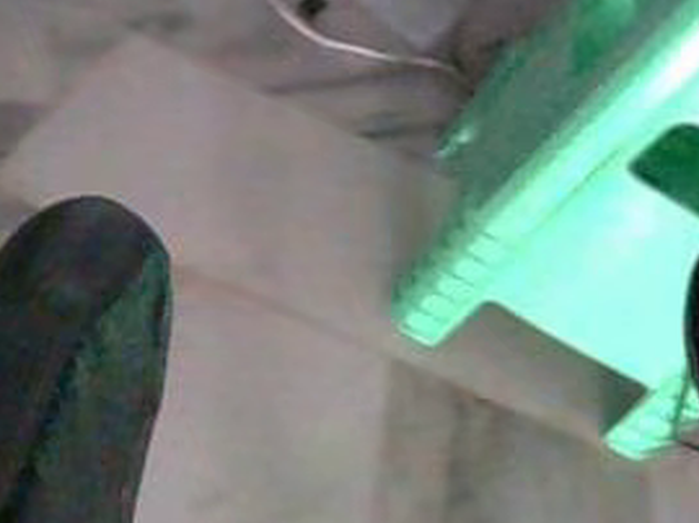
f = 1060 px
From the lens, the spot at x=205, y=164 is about 100.5 cm away.
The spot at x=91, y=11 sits 104.9 cm from the camera.
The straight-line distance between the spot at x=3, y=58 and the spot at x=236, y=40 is 26.0 cm.
